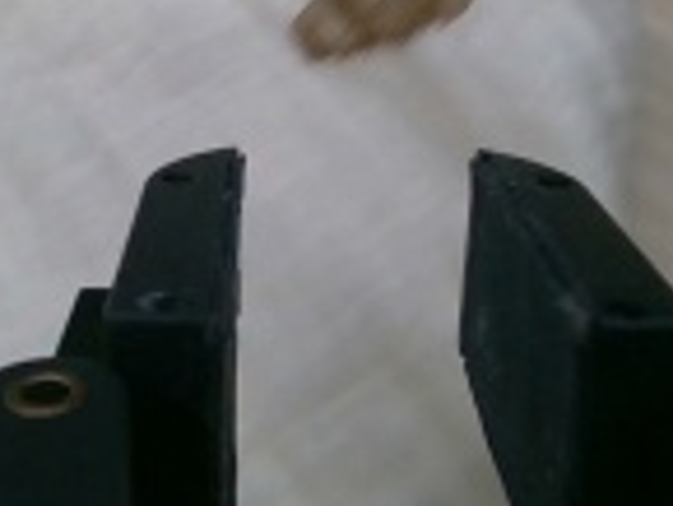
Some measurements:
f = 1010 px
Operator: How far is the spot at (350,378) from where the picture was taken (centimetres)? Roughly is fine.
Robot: 17 centimetres
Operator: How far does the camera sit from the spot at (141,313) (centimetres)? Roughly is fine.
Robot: 7 centimetres
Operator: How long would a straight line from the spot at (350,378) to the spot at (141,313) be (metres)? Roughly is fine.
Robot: 0.10 metres
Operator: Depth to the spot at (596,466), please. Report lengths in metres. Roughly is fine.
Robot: 0.08 metres
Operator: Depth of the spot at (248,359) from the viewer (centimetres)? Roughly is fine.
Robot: 17 centimetres
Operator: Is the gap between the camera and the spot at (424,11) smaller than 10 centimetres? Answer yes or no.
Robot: no
